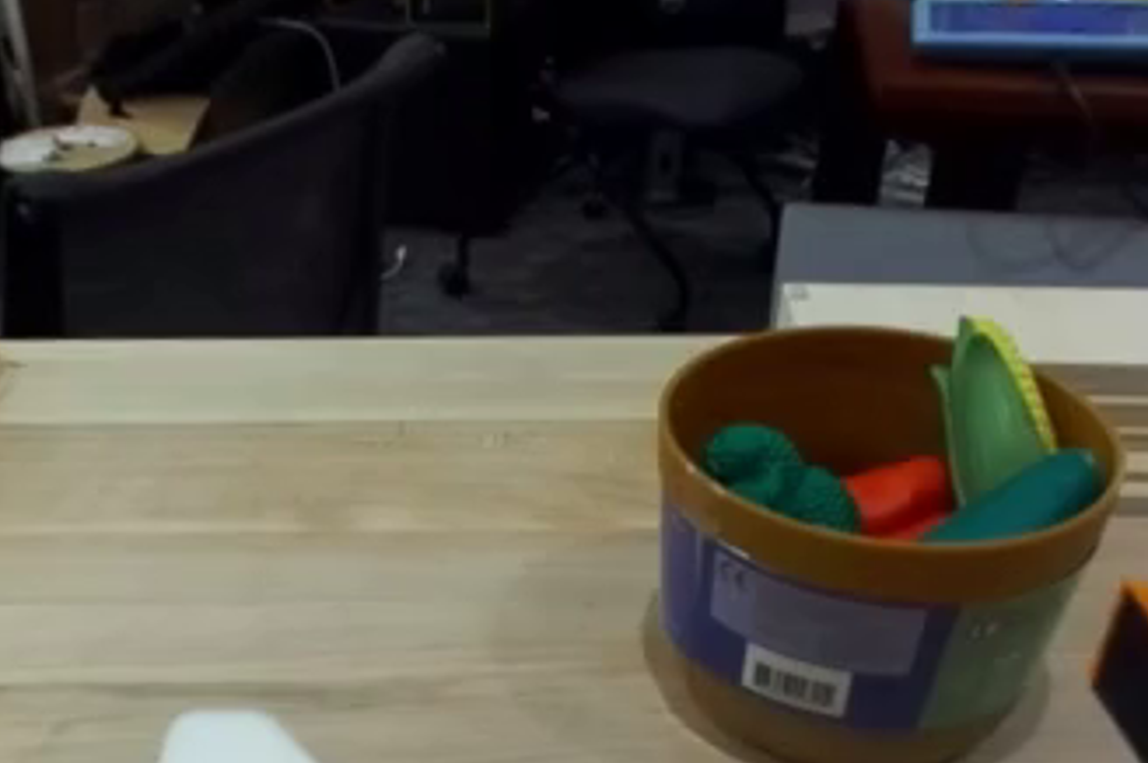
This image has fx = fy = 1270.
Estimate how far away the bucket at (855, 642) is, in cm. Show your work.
Real span ≈ 12.2 cm
Edges: (663, 551), (1093, 551)
Apparent span = 1093 - 663 = 430 px
Distance from the camera = focal length · real span / apparent span = 1270 · 12.2 / 430 = 36.0 cm
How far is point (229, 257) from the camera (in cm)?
103.3
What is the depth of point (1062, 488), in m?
0.363
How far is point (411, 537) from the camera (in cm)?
51.4
